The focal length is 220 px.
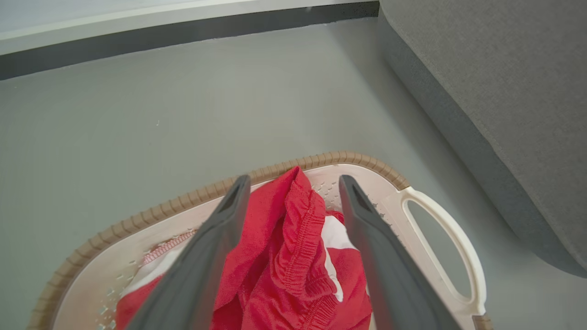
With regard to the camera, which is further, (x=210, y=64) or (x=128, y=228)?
(x=210, y=64)

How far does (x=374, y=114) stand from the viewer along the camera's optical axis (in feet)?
1.385

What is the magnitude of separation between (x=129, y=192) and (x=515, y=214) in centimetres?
54.0

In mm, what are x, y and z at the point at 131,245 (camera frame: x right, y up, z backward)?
(-136, -59, -177)

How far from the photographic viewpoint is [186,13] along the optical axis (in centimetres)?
36.1

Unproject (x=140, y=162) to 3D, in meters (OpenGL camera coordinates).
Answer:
(-0.222, 0.017, -0.308)

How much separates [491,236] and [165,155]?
0.552 meters

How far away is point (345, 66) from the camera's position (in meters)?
0.451

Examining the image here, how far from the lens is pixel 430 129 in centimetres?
42.9

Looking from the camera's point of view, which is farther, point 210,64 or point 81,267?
point 210,64

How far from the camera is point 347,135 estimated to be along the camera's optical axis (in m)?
0.395

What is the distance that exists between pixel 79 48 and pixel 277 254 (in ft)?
1.512

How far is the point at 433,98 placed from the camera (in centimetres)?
35.3

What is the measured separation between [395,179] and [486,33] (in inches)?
9.08

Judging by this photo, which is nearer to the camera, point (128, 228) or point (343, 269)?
point (128, 228)

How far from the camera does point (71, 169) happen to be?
286mm

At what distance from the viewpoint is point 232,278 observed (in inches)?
6.66

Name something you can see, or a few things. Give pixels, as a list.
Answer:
- gathered elastic band [297,243]
